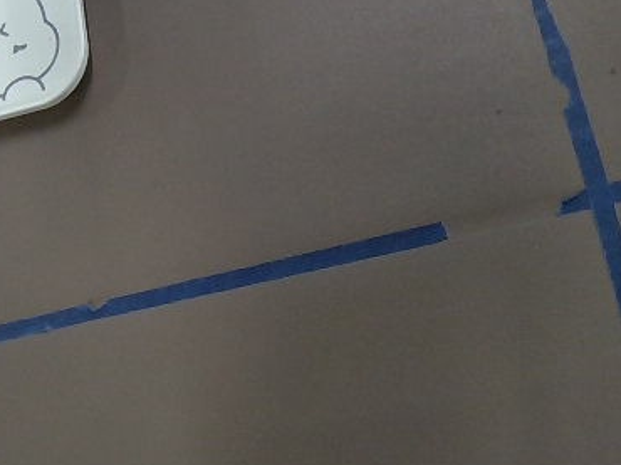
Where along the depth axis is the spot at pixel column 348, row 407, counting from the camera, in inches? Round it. Depth: 15 in.
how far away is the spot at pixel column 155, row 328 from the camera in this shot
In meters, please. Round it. I'd estimate 0.41 m.
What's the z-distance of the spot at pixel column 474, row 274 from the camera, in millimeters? 389 mm, roughly.
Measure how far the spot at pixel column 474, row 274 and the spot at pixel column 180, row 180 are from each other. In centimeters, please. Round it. ~16 cm
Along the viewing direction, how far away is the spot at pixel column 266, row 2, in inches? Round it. The camera is 17 in from the spot at pixel column 266, row 2.
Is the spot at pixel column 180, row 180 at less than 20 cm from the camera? no
